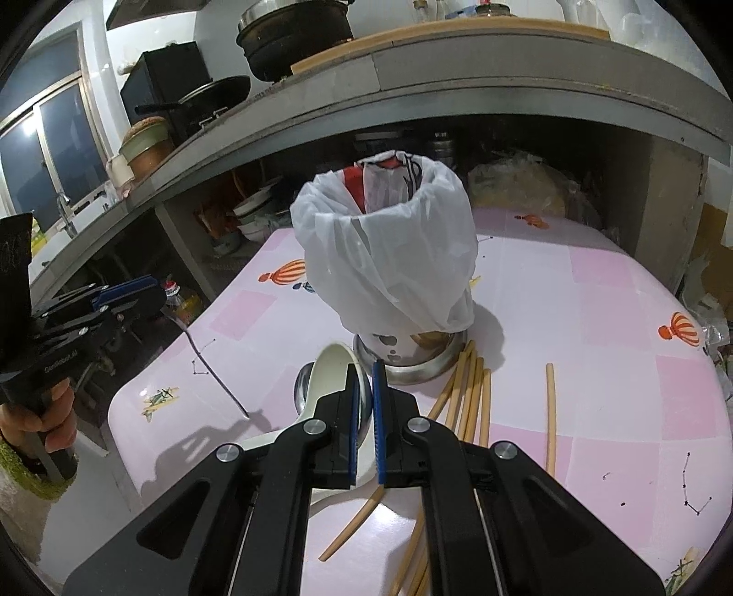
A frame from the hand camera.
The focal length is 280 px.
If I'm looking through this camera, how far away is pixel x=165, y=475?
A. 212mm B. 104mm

A. 212mm

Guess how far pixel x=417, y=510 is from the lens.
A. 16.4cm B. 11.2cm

A. 16.4cm

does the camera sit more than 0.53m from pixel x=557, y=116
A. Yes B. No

B. No

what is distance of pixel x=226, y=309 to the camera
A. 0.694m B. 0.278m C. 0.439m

C. 0.439m

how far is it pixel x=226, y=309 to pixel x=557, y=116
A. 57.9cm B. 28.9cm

A. 57.9cm

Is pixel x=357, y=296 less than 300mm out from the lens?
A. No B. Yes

B. Yes

